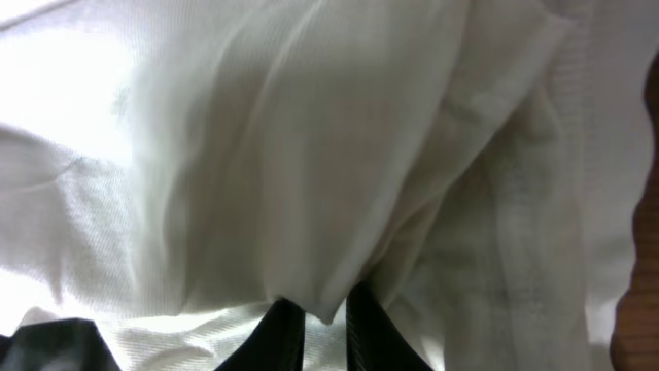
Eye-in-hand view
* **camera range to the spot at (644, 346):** 0.093 metres.
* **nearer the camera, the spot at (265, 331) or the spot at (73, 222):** The spot at (265, 331).
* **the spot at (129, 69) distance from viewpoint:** 0.076 metres.
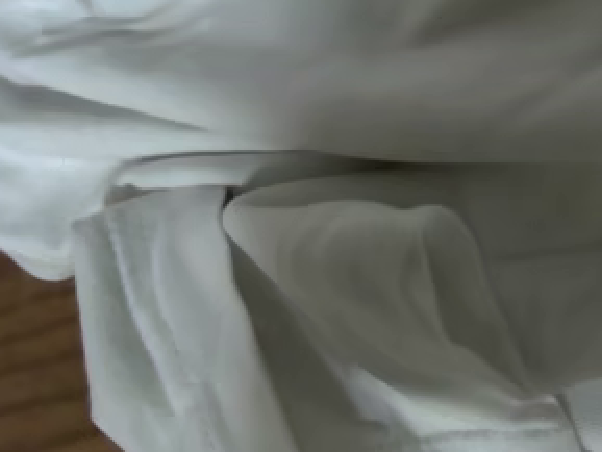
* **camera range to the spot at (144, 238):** 0.134 metres.
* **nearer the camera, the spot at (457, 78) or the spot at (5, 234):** The spot at (457, 78).
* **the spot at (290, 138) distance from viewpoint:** 0.134 metres.
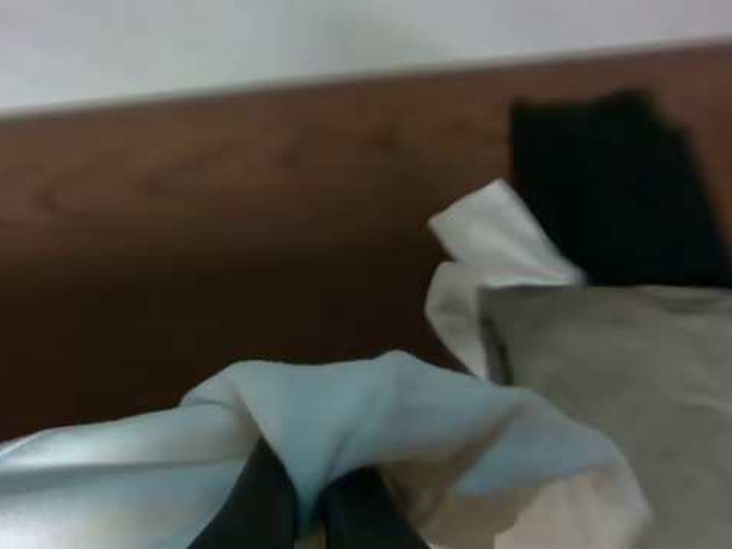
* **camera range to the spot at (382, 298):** 0.428 metres.
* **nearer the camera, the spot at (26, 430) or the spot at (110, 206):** The spot at (26, 430).
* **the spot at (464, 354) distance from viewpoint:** 0.408 metres.
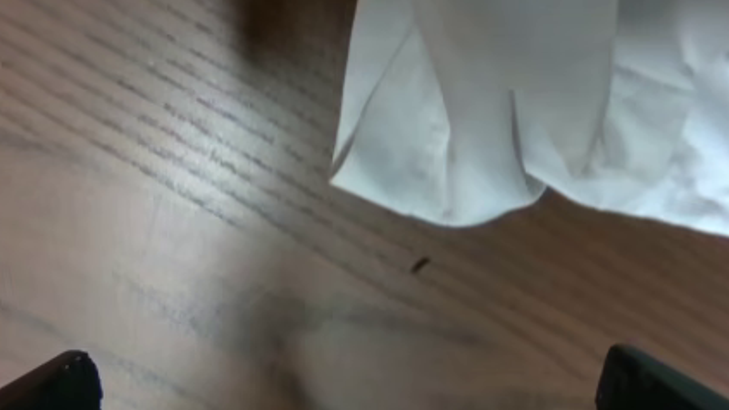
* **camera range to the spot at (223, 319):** 0.191 metres.
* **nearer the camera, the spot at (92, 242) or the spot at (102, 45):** The spot at (102, 45).
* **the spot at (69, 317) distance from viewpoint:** 0.188 metres.
